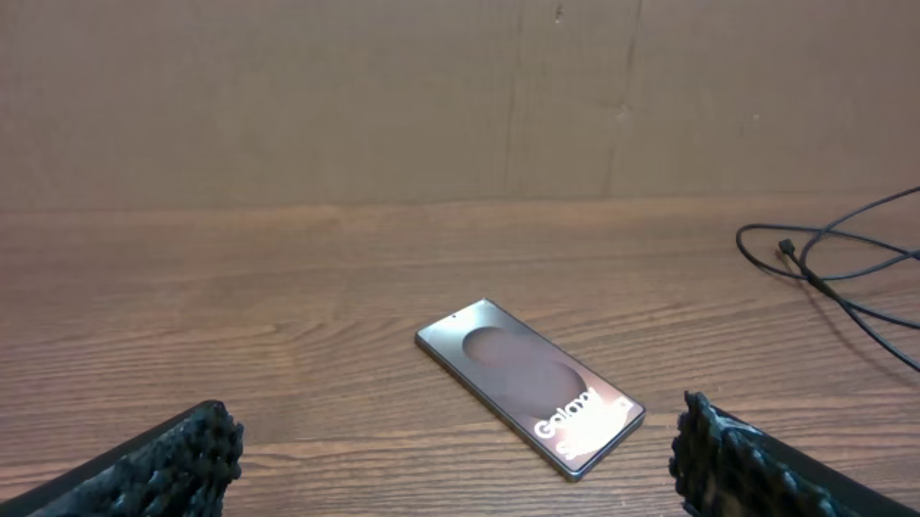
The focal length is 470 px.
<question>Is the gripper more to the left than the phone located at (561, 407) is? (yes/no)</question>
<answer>yes</answer>
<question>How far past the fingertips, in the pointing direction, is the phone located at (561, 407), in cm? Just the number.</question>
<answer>16.6</answer>
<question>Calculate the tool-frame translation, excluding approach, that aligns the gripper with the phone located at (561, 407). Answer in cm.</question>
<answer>right 6.7, down 15.4</answer>
